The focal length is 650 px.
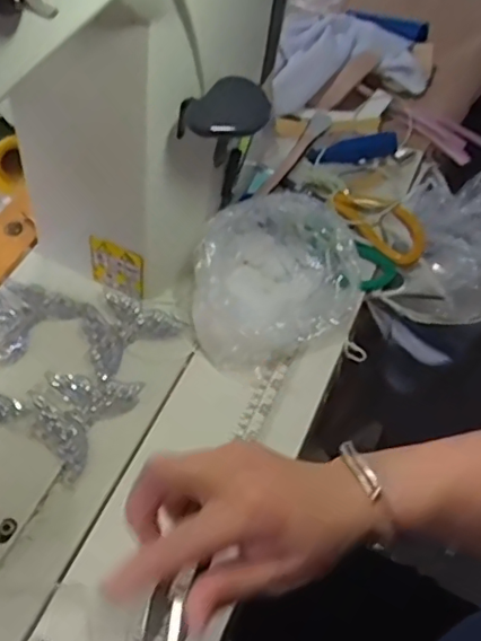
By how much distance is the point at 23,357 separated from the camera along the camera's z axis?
514 mm

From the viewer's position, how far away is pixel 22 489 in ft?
1.493

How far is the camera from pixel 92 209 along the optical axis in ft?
1.653

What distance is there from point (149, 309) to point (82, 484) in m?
0.158

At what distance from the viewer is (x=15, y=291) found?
1.782ft

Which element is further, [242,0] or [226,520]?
[242,0]

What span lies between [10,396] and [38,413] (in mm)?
26

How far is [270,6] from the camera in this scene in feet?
1.615

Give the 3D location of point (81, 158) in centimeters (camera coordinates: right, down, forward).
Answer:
(-11.6, -11.8, 47.3)

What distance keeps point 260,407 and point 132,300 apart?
0.145 m

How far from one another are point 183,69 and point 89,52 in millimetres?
59

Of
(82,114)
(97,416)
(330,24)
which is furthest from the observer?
(330,24)

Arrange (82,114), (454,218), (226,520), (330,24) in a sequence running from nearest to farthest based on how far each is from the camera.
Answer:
(226,520)
(82,114)
(454,218)
(330,24)

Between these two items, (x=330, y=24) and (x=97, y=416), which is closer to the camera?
(x=97, y=416)

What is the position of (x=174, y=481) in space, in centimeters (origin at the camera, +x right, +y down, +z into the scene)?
(-3.2, 7.9, 31.4)

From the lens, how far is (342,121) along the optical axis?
721 mm

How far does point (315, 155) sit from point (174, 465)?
0.451 meters

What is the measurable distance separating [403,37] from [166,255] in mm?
479

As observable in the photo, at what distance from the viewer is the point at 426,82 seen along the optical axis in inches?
31.24

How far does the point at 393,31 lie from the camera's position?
31.68 inches

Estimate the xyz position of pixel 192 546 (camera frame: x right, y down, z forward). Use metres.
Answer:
(-0.023, 0.106, 0.301)

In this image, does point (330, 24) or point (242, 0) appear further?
point (330, 24)

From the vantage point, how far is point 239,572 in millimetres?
308
